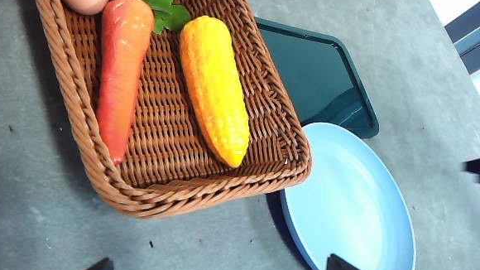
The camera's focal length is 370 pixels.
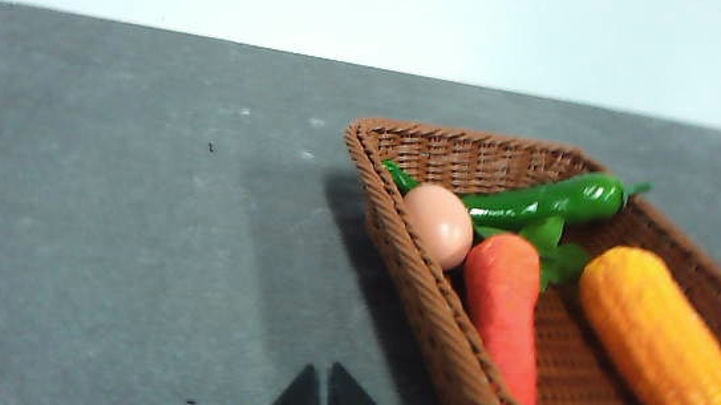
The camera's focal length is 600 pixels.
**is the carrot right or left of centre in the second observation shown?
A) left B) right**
B)

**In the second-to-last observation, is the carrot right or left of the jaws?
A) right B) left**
B)

